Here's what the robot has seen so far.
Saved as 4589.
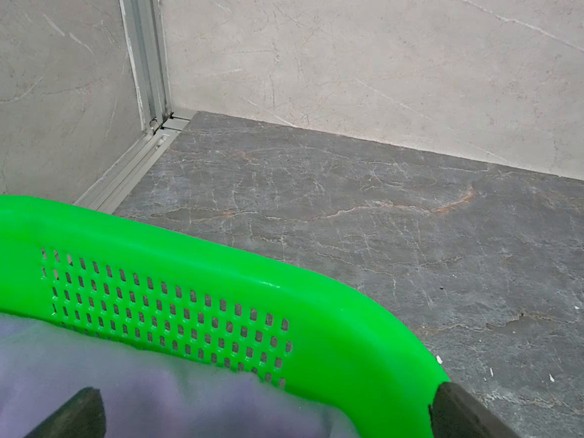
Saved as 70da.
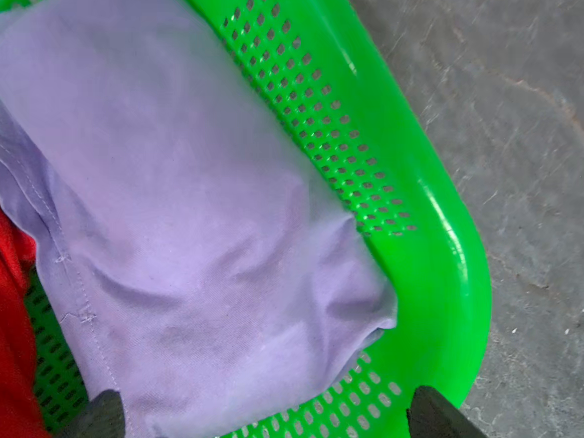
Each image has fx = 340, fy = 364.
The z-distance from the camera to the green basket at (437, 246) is 16 cm.
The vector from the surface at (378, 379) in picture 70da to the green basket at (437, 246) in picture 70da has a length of 7 cm.
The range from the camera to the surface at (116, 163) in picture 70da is 14 cm.
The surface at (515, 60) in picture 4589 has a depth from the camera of 40 cm.
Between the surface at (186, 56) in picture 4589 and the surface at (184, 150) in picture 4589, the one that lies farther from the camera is the surface at (186, 56) in picture 4589.
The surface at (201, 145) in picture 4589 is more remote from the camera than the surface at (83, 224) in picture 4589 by 23 cm.
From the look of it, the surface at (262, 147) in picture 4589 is 40 cm from the camera.
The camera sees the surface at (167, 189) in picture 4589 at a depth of 33 cm.
